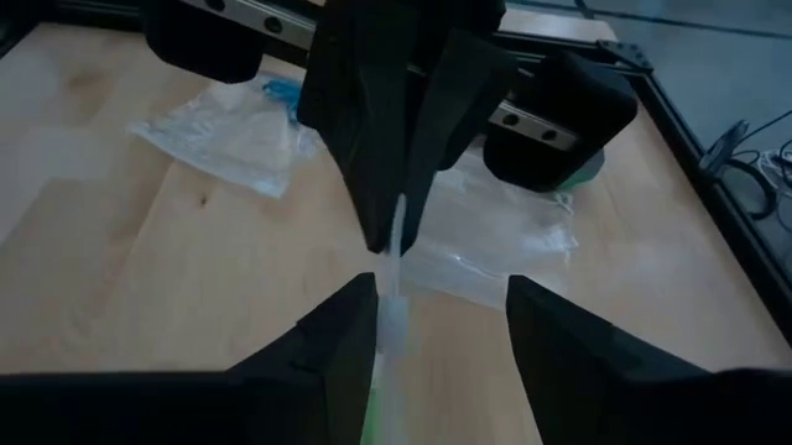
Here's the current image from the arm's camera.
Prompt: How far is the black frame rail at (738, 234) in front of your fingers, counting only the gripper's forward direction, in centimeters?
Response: The remaining forward travel before the fingers are even with the black frame rail at (738, 234) is 24.8 centimeters.

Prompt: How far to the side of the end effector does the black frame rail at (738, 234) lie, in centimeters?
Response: The lateral move that lines the hand up with the black frame rail at (738, 234) is 30.3 centimeters to the right.

